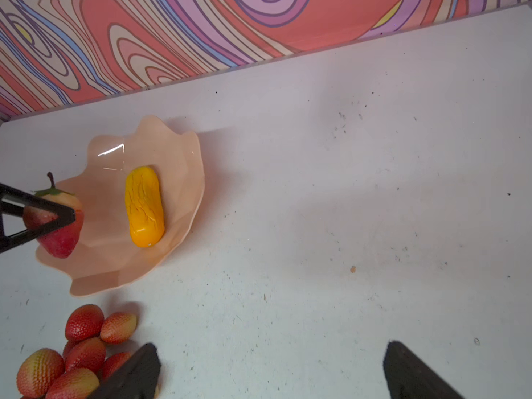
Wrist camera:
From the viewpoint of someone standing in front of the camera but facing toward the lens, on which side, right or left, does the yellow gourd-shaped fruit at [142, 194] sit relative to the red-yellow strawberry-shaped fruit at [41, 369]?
left
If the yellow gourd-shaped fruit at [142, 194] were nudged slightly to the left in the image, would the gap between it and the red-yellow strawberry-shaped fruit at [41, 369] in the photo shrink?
yes
